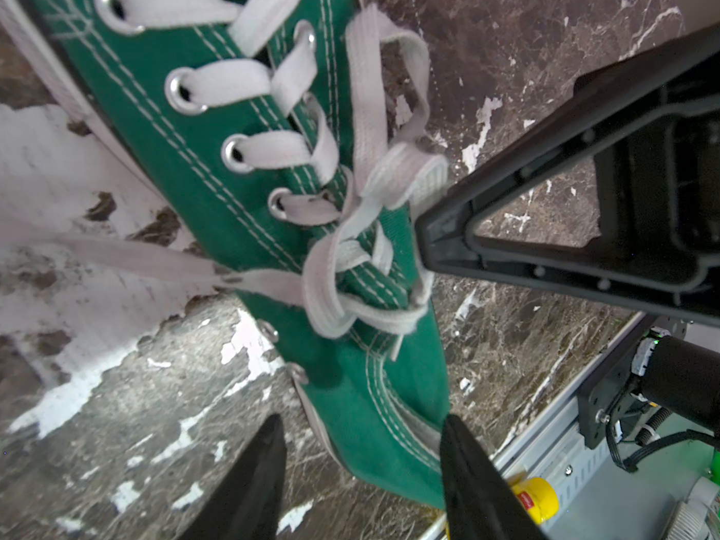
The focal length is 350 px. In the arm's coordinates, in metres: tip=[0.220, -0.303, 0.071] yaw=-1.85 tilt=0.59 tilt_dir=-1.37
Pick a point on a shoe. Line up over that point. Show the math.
Shoe: pixel (201, 41)
Going straight down, the gripper lands at: (324, 394)
Offset right in the picture ~ -0.028 m
Offset up in the picture ~ 0.094 m
Picture right, in the arm's axes = (cos(yaw), sin(yaw)) = (cos(-1.85), sin(-1.85)) = (-0.276, -0.961)
Picture up, in the arm's axes = (-sin(yaw), cos(yaw)) = (0.961, -0.276)
Move = offset right * picture right + offset up * picture up = -0.028 * (-0.276, -0.961) + 0.094 * (0.961, -0.276) = (0.098, 0.001) m
New position = tip + move = (0.220, -0.303) + (0.098, 0.001) = (0.318, -0.302) m
Distance to move = sqrt(0.098**2 + 0.001**2) = 0.098 m
Lined up before the move (within 0.02 m)? 0.098 >= 0.02, so no
